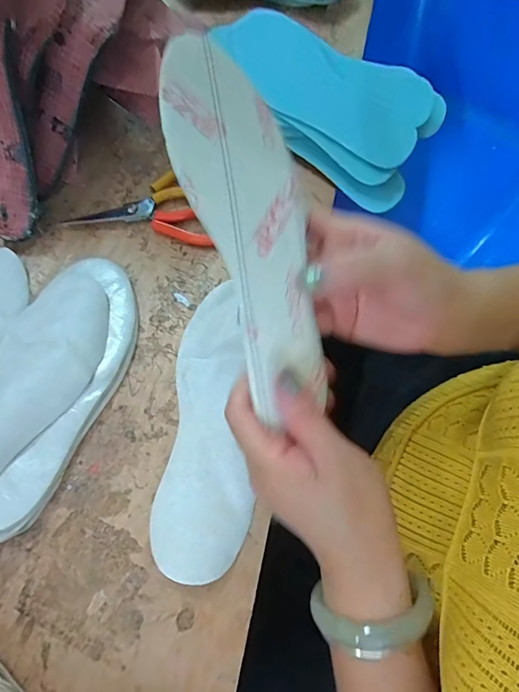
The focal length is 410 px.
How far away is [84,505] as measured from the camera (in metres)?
0.319

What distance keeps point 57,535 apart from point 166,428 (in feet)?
0.365

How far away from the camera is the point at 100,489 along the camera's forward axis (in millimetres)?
323

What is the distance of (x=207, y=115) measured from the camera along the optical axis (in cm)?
21.3

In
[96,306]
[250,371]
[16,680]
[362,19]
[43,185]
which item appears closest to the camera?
[250,371]

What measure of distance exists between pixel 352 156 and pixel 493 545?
13.86 inches

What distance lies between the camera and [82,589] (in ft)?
0.975

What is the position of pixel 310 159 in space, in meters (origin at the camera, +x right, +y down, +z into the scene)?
(0.054, -0.197, 0.432)

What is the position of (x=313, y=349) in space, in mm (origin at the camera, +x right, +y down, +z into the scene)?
(33, 2, 252)

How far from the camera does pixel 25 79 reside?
1.173 ft

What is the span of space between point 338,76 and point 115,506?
438mm

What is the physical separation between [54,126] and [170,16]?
0.163m

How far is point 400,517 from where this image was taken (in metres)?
0.308

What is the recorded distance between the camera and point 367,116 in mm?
396

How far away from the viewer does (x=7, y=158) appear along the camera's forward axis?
14.67 inches

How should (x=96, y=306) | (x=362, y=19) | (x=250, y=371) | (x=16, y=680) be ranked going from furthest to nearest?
1. (x=362, y=19)
2. (x=96, y=306)
3. (x=16, y=680)
4. (x=250, y=371)

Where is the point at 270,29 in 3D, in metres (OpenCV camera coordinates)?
(0.011, -0.322, 0.417)

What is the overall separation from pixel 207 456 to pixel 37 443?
13.4 cm

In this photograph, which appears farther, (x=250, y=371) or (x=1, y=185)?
(x=1, y=185)

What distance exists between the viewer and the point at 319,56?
1.335ft

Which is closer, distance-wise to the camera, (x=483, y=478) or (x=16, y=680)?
(x=483, y=478)

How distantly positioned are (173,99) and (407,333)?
0.193 metres

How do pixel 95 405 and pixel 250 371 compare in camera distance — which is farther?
pixel 95 405
